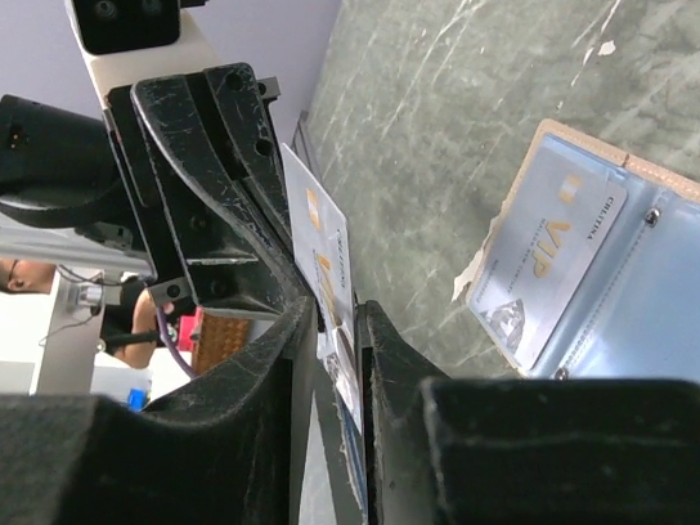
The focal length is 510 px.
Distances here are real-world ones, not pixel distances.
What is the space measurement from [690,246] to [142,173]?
0.676ft

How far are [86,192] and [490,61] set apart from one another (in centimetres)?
23.3

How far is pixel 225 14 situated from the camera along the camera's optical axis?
0.647 metres

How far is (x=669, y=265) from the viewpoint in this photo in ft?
0.532

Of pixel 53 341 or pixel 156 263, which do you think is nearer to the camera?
pixel 156 263

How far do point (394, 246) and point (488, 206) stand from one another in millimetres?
119

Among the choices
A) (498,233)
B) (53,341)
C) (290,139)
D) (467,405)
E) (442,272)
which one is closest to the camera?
(467,405)

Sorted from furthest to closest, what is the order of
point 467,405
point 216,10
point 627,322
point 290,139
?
point 290,139, point 216,10, point 627,322, point 467,405

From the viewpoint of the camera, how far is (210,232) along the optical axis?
0.705 feet

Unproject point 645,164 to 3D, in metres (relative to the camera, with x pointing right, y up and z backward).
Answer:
(0.109, 0.036, -0.182)

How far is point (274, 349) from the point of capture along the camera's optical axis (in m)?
0.102

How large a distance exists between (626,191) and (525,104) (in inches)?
3.60

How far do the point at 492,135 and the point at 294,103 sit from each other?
1.675 feet

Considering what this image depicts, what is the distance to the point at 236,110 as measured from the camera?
0.687 feet

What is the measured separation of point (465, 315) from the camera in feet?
0.929

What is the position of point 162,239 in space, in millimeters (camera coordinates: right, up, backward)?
(-83, 10, -226)

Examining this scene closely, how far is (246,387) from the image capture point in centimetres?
8.2

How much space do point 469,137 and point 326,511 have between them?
32.3 centimetres

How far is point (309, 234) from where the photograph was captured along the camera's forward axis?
15.4 centimetres

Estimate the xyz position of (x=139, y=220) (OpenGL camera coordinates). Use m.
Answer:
(-0.093, 0.019, -0.225)

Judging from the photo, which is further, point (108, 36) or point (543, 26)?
point (543, 26)

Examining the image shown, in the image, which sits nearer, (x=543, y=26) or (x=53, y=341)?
(x=543, y=26)

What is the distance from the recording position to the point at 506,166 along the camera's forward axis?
0.868ft
